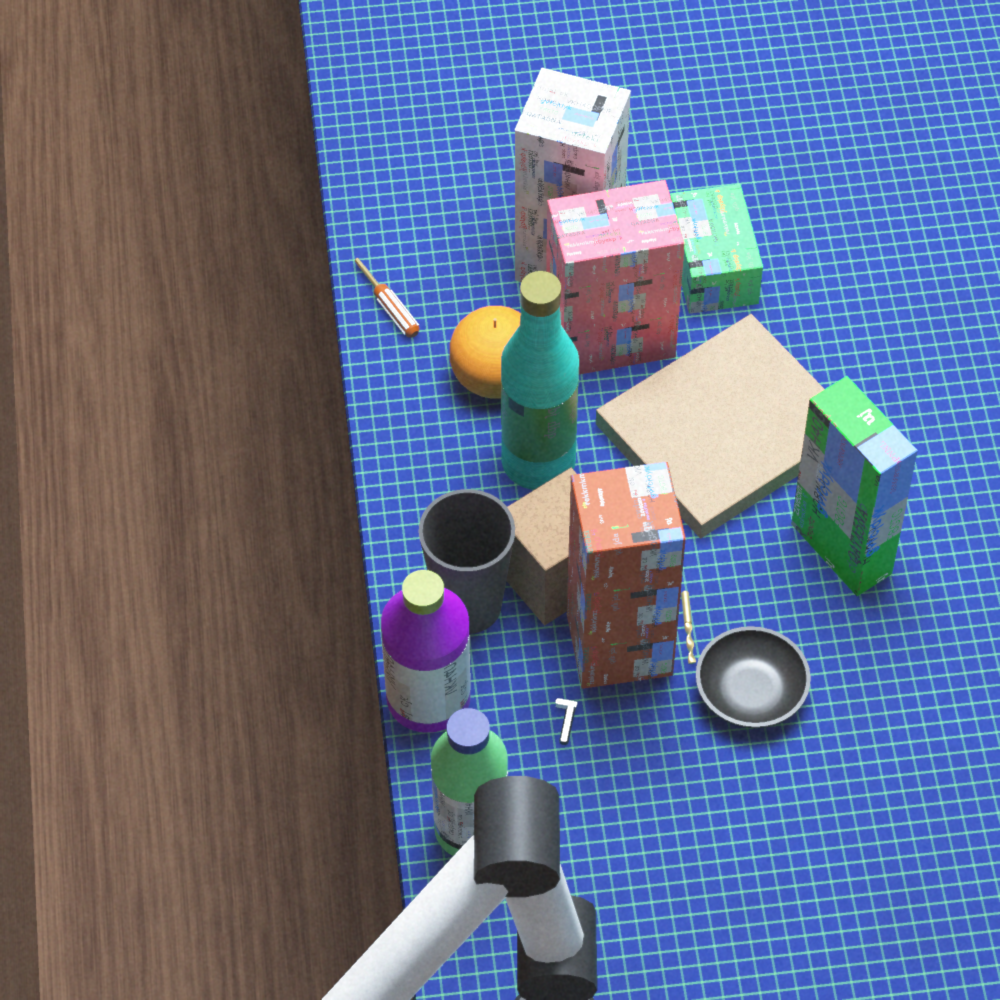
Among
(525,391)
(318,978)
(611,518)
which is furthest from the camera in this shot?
(318,978)

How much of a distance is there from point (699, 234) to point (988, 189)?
10.76 inches

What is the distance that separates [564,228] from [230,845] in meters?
0.969

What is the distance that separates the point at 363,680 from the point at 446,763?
3.421 feet

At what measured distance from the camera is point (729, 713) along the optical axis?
2261 millimetres

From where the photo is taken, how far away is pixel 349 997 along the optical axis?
1.874 meters

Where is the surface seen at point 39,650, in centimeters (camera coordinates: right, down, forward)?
(-49.1, 16.1, 316.5)

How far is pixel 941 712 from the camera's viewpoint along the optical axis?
2.268 m

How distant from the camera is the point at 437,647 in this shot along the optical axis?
2164mm

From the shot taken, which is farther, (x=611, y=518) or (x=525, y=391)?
(x=525, y=391)

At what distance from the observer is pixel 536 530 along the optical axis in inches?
88.97

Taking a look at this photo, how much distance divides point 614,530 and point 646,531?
23 mm

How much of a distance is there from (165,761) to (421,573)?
3.316ft

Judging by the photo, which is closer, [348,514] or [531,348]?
[531,348]

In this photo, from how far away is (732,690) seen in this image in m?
2.275

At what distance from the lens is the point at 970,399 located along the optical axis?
2.425 meters

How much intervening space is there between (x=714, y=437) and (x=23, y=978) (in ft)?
3.019

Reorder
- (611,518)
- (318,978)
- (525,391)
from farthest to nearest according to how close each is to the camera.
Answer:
1. (318,978)
2. (525,391)
3. (611,518)

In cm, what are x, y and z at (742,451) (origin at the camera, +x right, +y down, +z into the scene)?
(19.4, -3.9, 237.2)

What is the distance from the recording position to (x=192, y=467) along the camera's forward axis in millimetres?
3290

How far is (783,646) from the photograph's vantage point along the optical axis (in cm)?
228.2

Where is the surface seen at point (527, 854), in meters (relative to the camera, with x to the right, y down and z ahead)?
(0.017, 0.216, 1.810)

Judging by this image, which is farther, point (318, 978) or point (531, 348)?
point (318, 978)
